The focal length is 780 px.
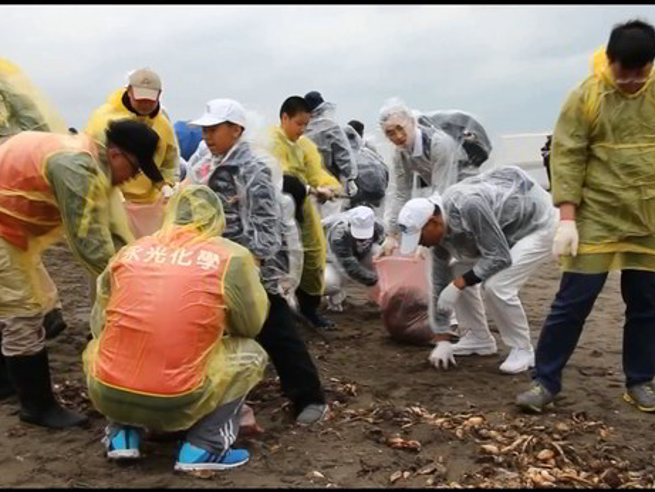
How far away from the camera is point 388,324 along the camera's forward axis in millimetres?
5344

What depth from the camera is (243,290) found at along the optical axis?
312cm

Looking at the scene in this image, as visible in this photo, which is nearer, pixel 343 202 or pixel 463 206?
pixel 463 206

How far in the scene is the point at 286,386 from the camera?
380 cm

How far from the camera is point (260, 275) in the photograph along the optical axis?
12.6 feet

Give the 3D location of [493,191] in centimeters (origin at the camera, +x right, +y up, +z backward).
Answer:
(99, 33, -461)

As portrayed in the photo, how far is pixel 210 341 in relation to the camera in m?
3.10

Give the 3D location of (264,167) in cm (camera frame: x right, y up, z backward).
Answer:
(-31, 40, -393)

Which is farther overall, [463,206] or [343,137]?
[343,137]

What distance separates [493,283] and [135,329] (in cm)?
231

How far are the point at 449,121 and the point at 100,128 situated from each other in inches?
109

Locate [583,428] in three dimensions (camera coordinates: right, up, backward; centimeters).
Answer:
(120, -85, -361)

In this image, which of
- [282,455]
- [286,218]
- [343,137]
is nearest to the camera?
[282,455]

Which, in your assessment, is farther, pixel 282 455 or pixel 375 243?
pixel 375 243

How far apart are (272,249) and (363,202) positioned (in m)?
3.44

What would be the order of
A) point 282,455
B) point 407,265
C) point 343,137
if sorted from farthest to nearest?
point 343,137 → point 407,265 → point 282,455

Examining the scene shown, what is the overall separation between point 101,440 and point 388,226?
277 centimetres

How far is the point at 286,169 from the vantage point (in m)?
5.74

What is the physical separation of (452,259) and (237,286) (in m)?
2.10

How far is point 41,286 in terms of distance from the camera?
3.75 m

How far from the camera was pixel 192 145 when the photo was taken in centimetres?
709

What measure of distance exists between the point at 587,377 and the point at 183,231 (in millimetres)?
2609

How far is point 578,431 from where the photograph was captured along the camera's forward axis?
3569 millimetres
